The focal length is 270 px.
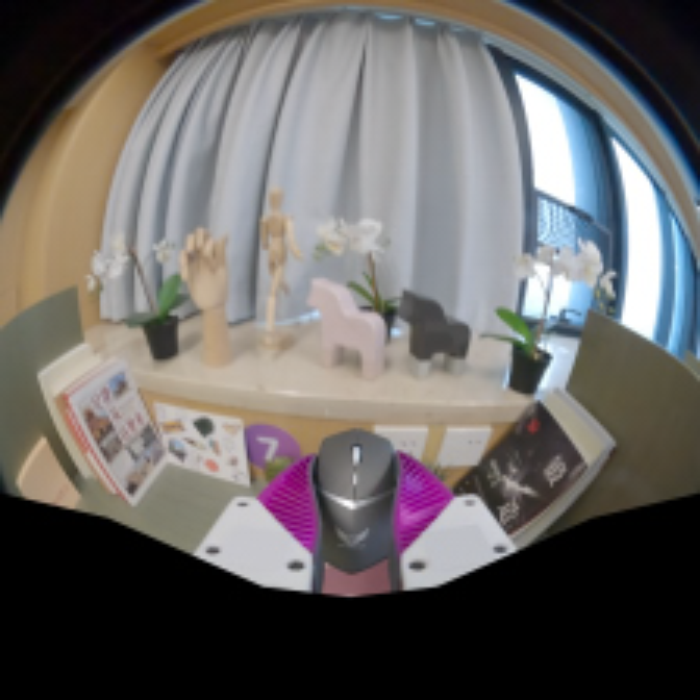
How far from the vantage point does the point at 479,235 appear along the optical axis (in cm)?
65.8

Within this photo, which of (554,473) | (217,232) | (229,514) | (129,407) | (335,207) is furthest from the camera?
(335,207)

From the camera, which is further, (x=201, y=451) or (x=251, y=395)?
(x=201, y=451)

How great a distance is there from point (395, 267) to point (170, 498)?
2.442ft

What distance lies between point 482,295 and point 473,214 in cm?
23.6

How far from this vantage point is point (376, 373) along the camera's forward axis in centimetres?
46.7

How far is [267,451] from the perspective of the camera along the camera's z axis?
45.5 centimetres

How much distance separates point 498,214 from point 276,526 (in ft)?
2.87

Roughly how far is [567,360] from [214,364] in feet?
3.19

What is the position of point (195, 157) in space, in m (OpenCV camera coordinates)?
(-0.478, -0.589, 0.572)

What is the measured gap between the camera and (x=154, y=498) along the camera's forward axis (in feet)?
1.21

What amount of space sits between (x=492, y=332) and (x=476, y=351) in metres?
0.18

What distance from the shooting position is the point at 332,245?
18.24 inches

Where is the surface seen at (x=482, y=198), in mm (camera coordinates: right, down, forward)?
(381, -434, 632)

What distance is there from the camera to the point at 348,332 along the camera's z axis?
45.5 cm

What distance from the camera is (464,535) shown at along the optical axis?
0.07 m

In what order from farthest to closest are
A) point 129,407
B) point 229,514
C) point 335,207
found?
point 335,207 → point 129,407 → point 229,514

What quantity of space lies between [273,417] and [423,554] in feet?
1.31

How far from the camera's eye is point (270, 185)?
2.009 ft

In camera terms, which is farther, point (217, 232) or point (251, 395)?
point (217, 232)

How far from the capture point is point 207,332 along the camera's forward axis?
449 mm

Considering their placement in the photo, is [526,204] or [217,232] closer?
[217,232]

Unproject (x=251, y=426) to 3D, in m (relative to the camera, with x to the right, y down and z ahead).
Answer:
(-0.171, 0.134, 0.439)
